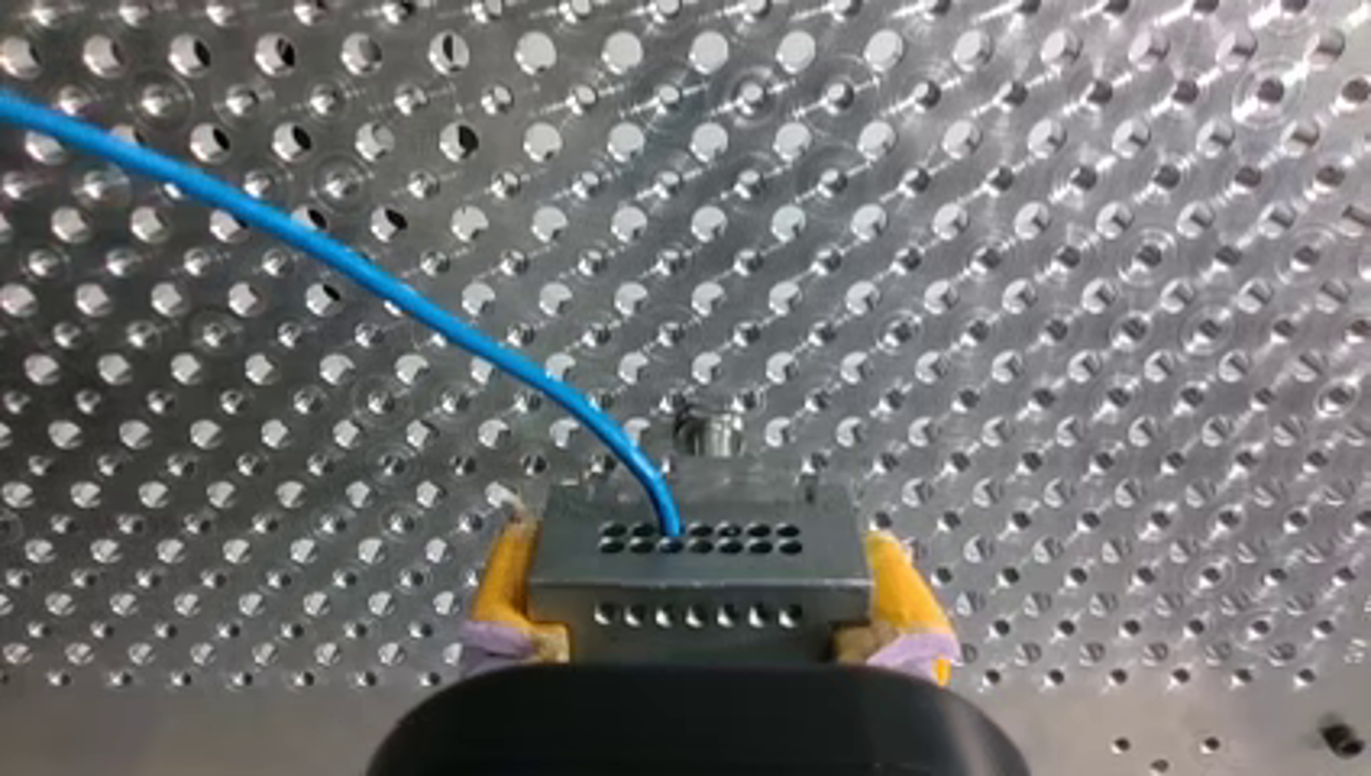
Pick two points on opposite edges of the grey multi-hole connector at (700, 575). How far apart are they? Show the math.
Actual size ≈ 4.0 cm
Edge pixels: (531, 575), (868, 575)
Apparent size = 868 - 531 = 337 px
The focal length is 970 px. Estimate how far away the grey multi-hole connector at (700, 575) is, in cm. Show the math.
Depth = focal length * actual size / apparent size = 970 * 4.0 / 337 = 11.5 cm
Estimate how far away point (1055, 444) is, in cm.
26.4
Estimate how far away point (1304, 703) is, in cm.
30.5
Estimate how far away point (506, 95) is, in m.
0.227
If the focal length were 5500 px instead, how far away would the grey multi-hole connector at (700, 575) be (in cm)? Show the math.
Depth = focal length * actual size / apparent size = 5500 * 4.0 / 337 = 65.3 cm
